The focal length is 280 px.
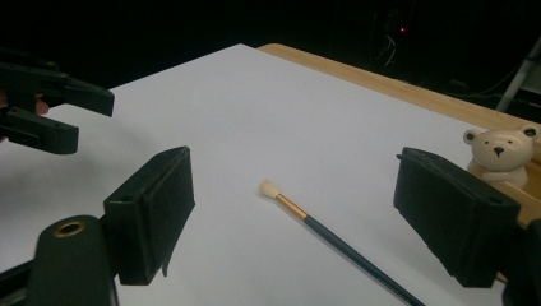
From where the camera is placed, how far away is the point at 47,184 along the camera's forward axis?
286mm

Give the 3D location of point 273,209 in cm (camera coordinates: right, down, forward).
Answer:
(0.3, 5.2, 25.4)

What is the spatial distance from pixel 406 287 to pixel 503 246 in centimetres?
15.6

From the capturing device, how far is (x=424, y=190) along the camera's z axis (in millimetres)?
83

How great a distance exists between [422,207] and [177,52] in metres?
0.811

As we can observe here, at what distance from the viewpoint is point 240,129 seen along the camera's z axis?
35.5 cm

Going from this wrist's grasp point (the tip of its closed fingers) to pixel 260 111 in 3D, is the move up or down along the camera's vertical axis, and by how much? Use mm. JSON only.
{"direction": "up", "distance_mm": 64}

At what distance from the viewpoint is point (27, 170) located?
30.2cm

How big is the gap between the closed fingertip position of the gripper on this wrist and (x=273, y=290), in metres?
0.126

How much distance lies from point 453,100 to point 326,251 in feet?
1.179

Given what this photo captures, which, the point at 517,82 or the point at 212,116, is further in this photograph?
the point at 517,82

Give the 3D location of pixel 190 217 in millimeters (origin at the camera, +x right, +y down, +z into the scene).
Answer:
(-72, 58, 250)

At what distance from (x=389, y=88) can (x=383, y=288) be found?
0.361 m

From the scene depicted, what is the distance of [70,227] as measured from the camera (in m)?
0.062

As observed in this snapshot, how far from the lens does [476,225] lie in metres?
0.066

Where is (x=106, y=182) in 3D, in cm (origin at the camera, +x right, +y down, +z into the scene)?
(-16.9, 3.1, 28.6)

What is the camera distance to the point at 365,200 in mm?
259

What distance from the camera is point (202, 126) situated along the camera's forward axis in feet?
1.182

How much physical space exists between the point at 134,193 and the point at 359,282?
0.611ft

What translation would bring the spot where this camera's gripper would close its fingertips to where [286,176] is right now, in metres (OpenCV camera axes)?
(0.008, 0.018, 0.174)

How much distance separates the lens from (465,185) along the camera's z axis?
0.071 metres

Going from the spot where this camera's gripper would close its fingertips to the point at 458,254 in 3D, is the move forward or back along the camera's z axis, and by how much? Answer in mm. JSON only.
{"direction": "back", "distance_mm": 42}

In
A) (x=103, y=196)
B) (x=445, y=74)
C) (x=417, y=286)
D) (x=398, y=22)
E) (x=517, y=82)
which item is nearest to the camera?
(x=417, y=286)

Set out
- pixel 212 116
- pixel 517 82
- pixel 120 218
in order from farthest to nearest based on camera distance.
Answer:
pixel 517 82 > pixel 212 116 > pixel 120 218

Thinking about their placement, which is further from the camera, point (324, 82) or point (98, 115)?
point (324, 82)

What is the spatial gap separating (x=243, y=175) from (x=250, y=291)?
120 mm

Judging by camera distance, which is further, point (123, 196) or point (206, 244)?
point (206, 244)
